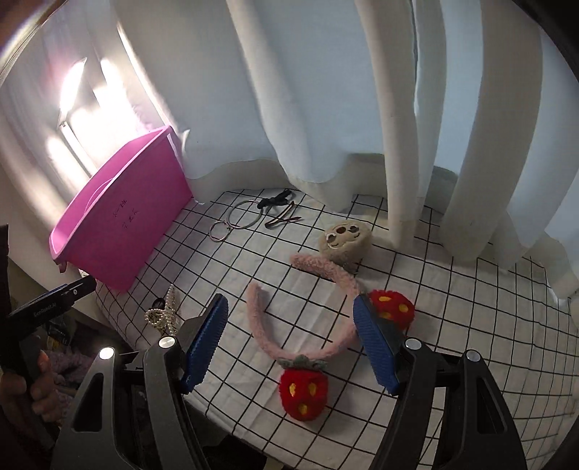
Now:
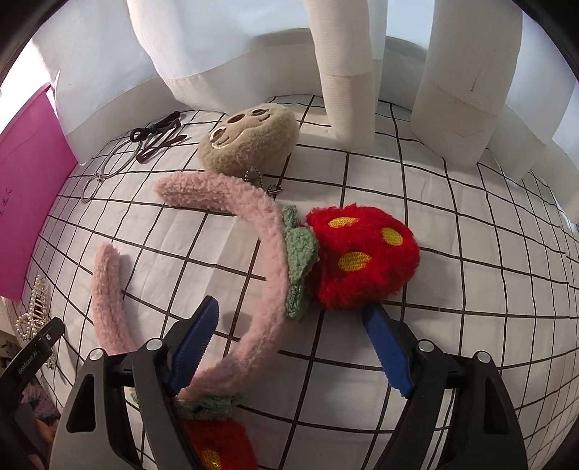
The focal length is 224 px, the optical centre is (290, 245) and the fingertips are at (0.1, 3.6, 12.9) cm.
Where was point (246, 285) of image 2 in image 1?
[337, 317]
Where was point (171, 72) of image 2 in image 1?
[295, 172]
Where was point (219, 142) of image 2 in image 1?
[332, 245]
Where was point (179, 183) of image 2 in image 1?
[308, 261]
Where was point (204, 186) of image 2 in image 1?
[323, 267]
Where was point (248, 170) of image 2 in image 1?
[345, 263]
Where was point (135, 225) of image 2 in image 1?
[270, 273]
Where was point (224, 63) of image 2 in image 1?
[332, 178]
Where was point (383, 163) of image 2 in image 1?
[413, 261]
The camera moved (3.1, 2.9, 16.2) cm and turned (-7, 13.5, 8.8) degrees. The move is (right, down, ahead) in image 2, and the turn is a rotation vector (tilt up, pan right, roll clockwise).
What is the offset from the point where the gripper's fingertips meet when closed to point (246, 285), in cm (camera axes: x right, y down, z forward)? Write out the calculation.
Same point in image 1: (337, 317)
Lens distortion: too large to triangulate
Depth ≈ 12.9 cm
Right of the camera = (x − centre x) × depth ÷ focal length = (246 − 290) × 12.9 ÷ 224 = -2.5 cm
Down from the camera = (y − centre y) × depth ÷ focal length = (285 − 245) × 12.9 ÷ 224 = 2.3 cm
Offset = (right, down, depth) − fingertips = (-2.5, 2.3, 12.9) − (0.1, 3.6, 12.9) = (-2.6, -1.3, 0.0) cm
Between the fingers? maybe
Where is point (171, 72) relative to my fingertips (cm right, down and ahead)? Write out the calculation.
Same point in image 1: (295, 172)
Lens distortion: too large to triangulate
Depth ≈ 15.2 cm
Right of the camera ≈ -12.2 cm
Down from the camera ≈ -17.9 cm
Offset = (right, down, depth) − fingertips = (-12.2, -17.9, 15.2) − (0.1, 3.6, 12.9) = (-12.3, -21.5, 2.3) cm
Between the fingers? no
